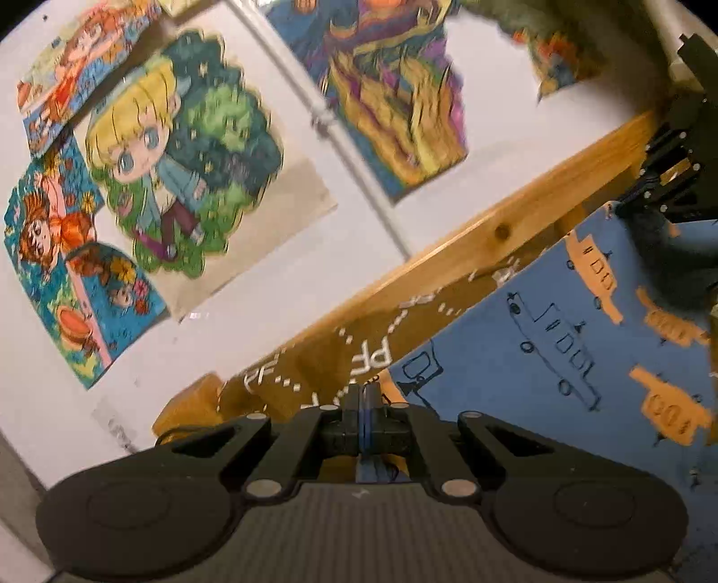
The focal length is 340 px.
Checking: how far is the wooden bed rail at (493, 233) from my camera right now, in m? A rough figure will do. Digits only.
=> 0.35
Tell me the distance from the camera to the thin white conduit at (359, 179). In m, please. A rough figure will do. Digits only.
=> 0.38
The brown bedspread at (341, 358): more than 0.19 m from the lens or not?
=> yes
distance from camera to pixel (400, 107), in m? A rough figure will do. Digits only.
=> 0.36
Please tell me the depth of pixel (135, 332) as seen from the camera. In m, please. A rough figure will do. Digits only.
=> 0.39
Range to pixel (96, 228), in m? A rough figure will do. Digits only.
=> 0.34
